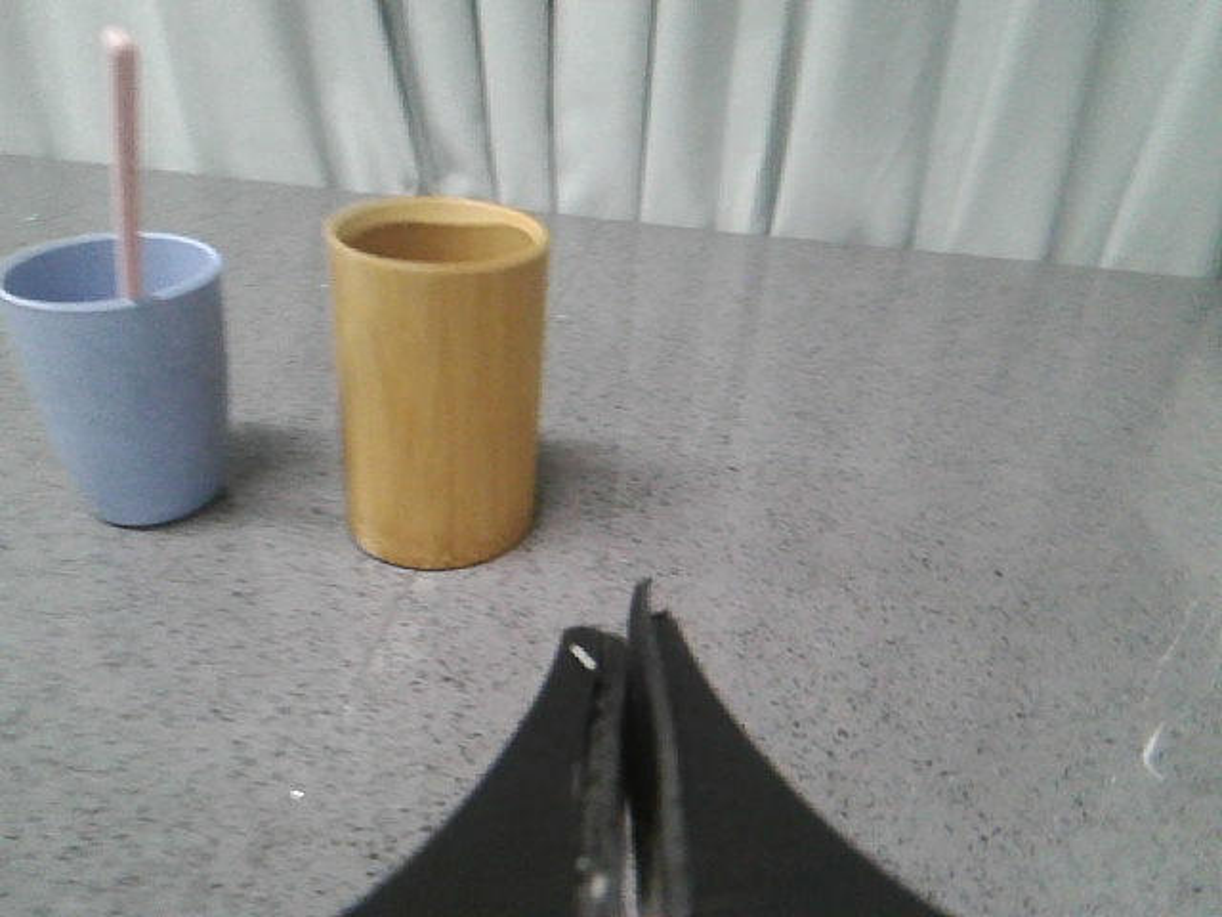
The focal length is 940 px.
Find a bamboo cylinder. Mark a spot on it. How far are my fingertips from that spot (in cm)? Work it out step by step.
Where the fingertips would meet: at (629, 694), depth ≈ 11.7 cm
Bamboo cylinder: at (442, 383), depth ≈ 33.7 cm
Forward = object depth − fingertip depth = 33.7 − 11.7 = 22.0 cm
Right of the fingertips ≈ -6.1 cm
Down from the fingertips ≈ -5.1 cm
Total distance = √(forward² + right² + down²) = √(22.0² + (-6.1)² + (-5.1)²) = 23.4 cm
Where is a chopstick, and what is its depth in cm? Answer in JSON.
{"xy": [125, 157], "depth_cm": 28.9}
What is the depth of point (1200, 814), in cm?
29.9
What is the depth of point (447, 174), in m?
0.778
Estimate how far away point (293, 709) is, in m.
0.316
